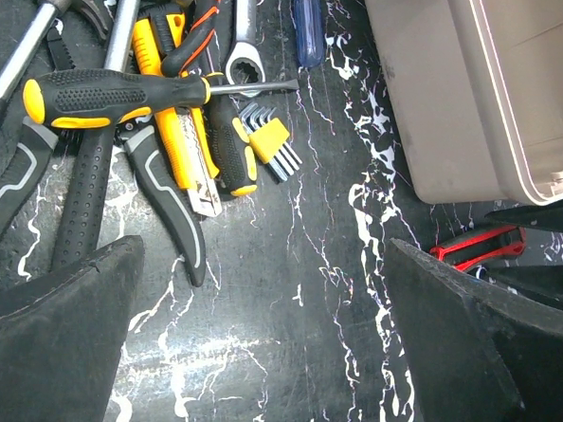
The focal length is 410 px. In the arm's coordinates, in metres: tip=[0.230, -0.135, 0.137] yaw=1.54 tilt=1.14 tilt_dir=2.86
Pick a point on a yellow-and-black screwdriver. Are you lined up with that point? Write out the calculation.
Yellow-and-black screwdriver: at (100, 97)
Going straight down, the gripper lands at: (166, 261)
Gap right in the image ≈ -0.052 m
Gap up in the image ≈ 0.076 m
Image right, in the arm's axes = (cos(yaw), sin(yaw)) = (cos(1.54), sin(1.54)) = (0.031, 1.000)
Image up, in the arm's axes = (-sin(yaw), cos(yaw)) = (-1.000, 0.031)
Move = gap right × image right + gap up × image up = -0.052 × (0.031, 1.000) + 0.076 × (-1.000, 0.031) = (-0.078, -0.050) m
Goal = tip + move = (0.230, -0.135) + (-0.078, -0.050) = (0.152, -0.185) m
Length of the move = √((-0.078)² + (-0.050)²) = 0.093 m
Lined up (within 0.02 m)? 0.093 ≥ 0.02, so no
